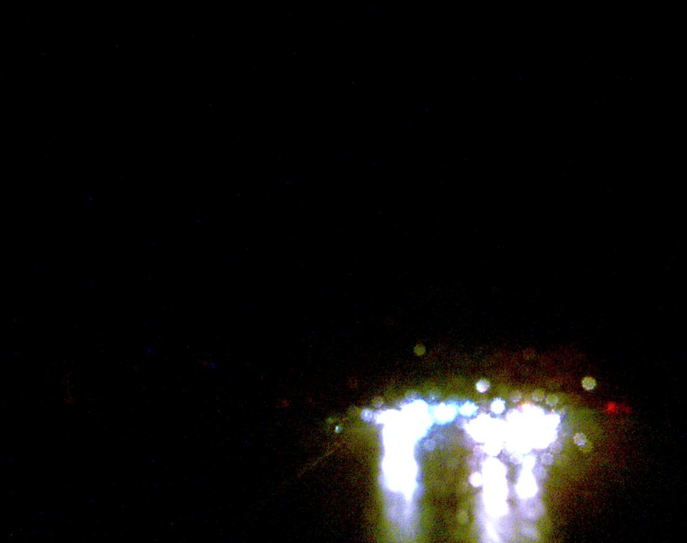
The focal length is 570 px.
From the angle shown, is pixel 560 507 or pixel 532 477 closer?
pixel 560 507

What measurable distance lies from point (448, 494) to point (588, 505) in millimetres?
2409

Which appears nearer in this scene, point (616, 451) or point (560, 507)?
point (560, 507)

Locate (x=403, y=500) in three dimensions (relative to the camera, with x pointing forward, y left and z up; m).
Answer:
(8.88, -0.98, -3.74)

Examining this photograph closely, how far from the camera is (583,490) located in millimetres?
10147

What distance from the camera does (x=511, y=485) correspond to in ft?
35.8

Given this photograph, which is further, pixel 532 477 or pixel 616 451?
pixel 616 451

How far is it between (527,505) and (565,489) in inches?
96.1

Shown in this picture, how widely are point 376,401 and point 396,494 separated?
225 ft

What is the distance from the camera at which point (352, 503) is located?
352 inches

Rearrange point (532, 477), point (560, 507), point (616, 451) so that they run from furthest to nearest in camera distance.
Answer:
point (616, 451)
point (532, 477)
point (560, 507)

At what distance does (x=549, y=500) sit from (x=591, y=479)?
3.48 m

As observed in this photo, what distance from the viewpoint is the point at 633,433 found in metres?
22.5

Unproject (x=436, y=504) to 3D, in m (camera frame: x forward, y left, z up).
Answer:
(8.66, -1.50, -3.72)

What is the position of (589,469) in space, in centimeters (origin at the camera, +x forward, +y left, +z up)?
(1399, -653, -509)

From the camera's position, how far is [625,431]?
23.7 metres

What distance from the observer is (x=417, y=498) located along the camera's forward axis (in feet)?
30.1

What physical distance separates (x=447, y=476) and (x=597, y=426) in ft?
61.4

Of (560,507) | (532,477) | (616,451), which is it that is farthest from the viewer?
(616,451)

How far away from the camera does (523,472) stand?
13239mm

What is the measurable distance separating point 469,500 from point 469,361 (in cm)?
727

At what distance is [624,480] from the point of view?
11.4m

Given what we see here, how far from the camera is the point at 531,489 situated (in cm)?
1030
